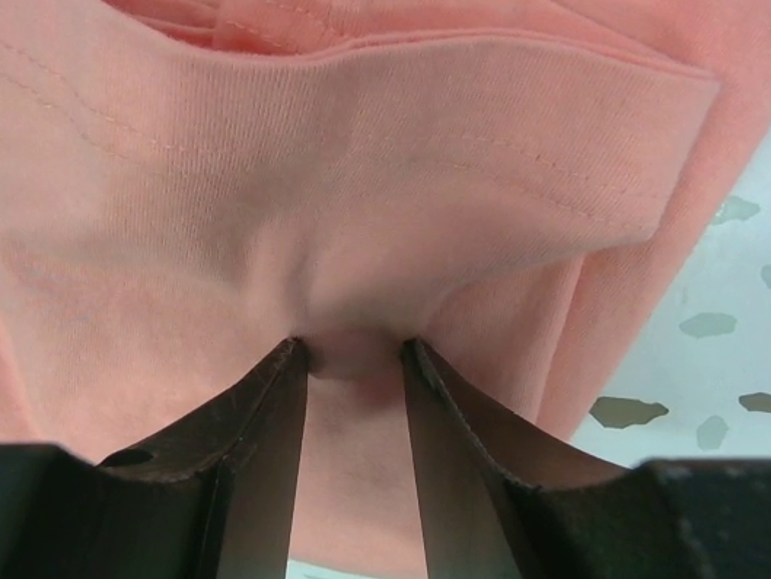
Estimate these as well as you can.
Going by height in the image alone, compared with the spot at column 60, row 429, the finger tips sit higher.
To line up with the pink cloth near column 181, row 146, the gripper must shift left.
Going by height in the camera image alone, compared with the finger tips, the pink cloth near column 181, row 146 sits higher.
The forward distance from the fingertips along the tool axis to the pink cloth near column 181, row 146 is 0.9 cm.
